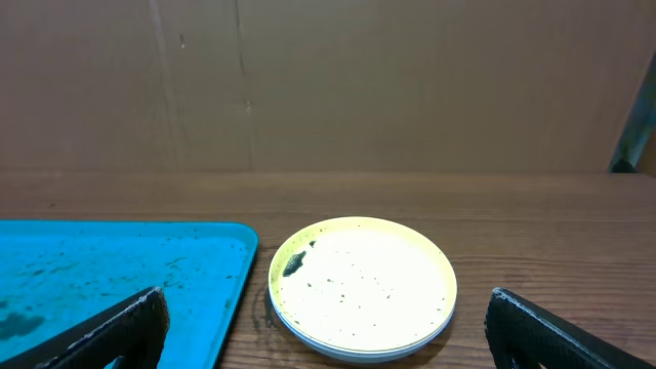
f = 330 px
Query: does the tool need to go right to center on the white plate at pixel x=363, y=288
True or false?
Result: True.
Query: How far ahead of the fingertips, along the approach axis, is the white plate?
Result: 188mm.
